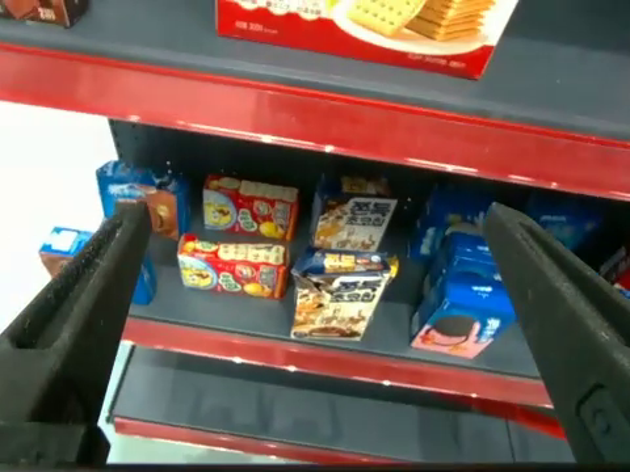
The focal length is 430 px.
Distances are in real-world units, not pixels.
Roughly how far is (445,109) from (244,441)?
75.6cm

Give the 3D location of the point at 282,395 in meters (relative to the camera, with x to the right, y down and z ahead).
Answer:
(-0.069, 0.332, 0.878)

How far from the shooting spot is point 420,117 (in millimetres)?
277

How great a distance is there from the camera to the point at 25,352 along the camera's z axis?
7.2 cm

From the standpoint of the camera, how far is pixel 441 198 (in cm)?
64.8

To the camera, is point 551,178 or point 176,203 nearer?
point 551,178

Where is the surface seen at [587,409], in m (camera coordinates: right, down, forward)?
(0.053, 0.034, 0.085)

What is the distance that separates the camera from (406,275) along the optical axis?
0.674 meters

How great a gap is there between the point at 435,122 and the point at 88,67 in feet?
0.703

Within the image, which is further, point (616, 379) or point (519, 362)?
point (519, 362)

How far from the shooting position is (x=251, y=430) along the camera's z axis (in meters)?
0.827

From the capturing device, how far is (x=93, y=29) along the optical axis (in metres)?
0.258

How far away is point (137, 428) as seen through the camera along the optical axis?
0.795 metres

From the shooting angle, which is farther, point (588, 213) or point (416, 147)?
point (588, 213)

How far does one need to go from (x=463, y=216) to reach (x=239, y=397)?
22.06 inches

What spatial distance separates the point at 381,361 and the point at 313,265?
0.189 meters

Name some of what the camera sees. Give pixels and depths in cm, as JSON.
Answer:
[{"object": "cracker box", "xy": [369, 26], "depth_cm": 28.1}]

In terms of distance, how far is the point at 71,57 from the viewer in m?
0.235
